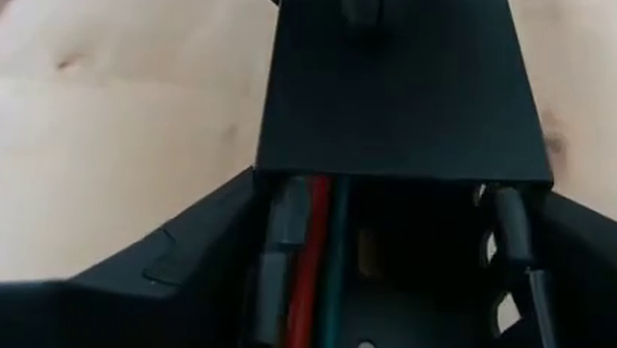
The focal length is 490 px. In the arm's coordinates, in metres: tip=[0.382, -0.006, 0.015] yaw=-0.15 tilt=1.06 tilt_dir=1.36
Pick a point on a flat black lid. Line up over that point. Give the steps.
Flat black lid: at (396, 73)
Spot straight below the gripper: (385, 193)
Offset right in the picture ≈ -0.002 m
Offset up in the picture ≈ 0.013 m
Picture right, in the arm's axes = (cos(yaw), sin(yaw)) = (cos(-0.15), sin(-0.15)) = (0.989, -0.149)
Picture up, in the arm's axes = (-sin(yaw), cos(yaw)) = (0.149, 0.989)
Move = offset right × picture right + offset up × picture up = -0.002 × (0.989, -0.149) + 0.013 × (0.149, 0.989) = (0.000, 0.013) m
Target = tip + move = (0.382, -0.006) + (0.000, 0.013) = (0.382, 0.007) m
Distance to move = √(0.000² + 0.013²) = 0.013 m
Lined up already (within 0.02 m)? 0.013 < 0.02, so yes
